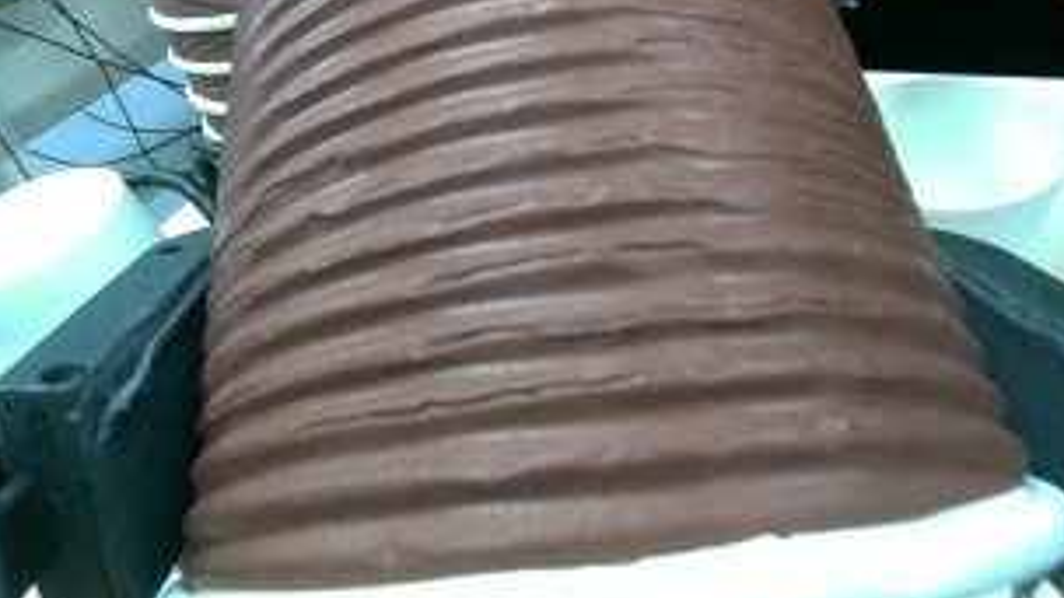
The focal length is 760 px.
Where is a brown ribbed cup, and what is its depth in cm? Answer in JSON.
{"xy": [586, 190], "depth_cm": 5.4}
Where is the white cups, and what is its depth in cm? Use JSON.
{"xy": [33, 260], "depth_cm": 18.1}
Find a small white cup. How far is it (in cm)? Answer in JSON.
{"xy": [988, 145], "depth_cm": 25.3}
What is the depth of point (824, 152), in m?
0.062
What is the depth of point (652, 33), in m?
0.061
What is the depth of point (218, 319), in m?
0.069
